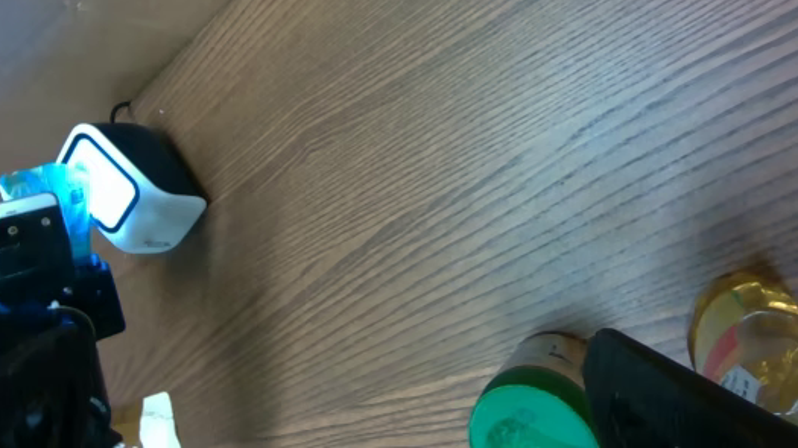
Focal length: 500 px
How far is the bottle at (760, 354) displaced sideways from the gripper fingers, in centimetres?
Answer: 16.7 right
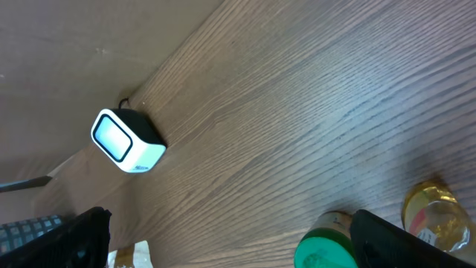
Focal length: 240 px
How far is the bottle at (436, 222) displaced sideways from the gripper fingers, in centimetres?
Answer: 16.6 right
